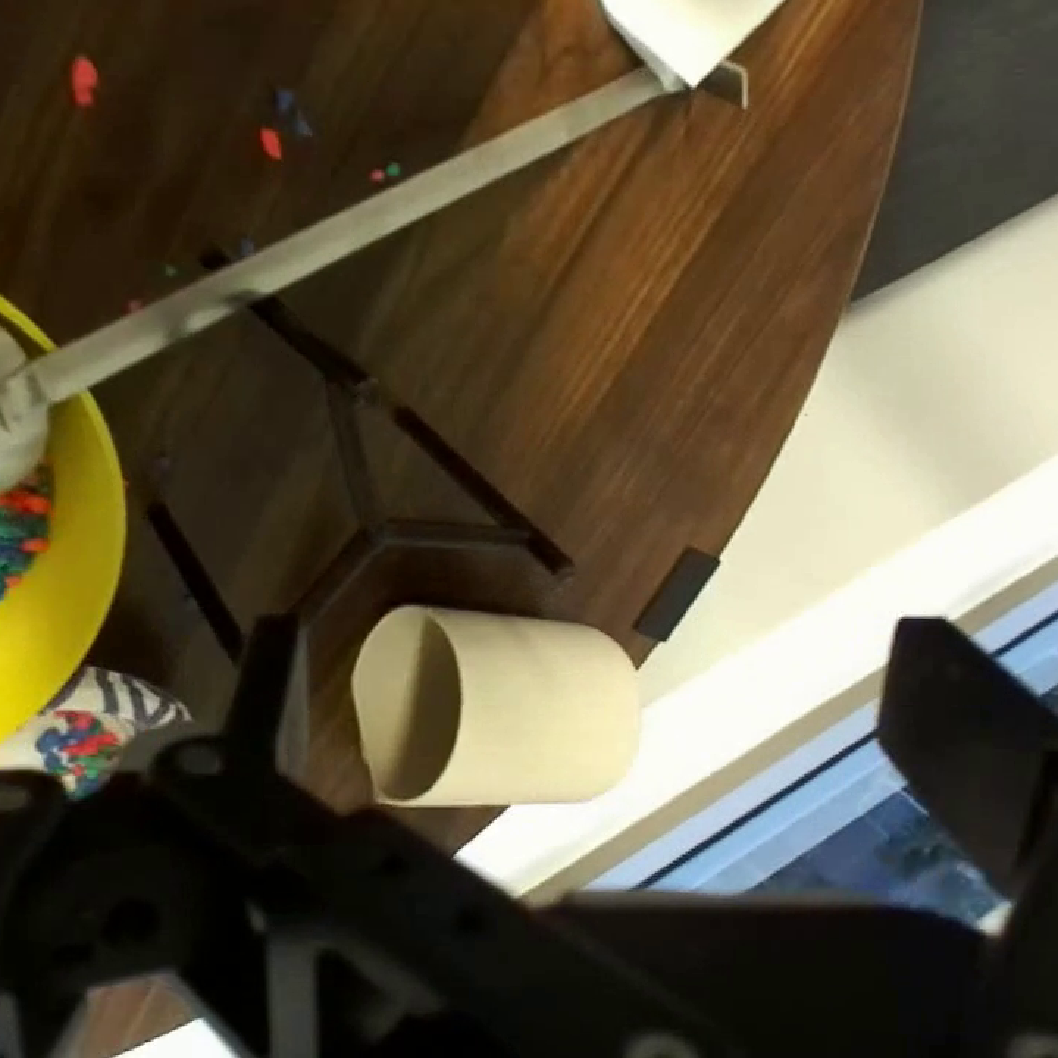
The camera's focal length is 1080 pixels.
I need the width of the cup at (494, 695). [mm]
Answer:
roughly 76 mm
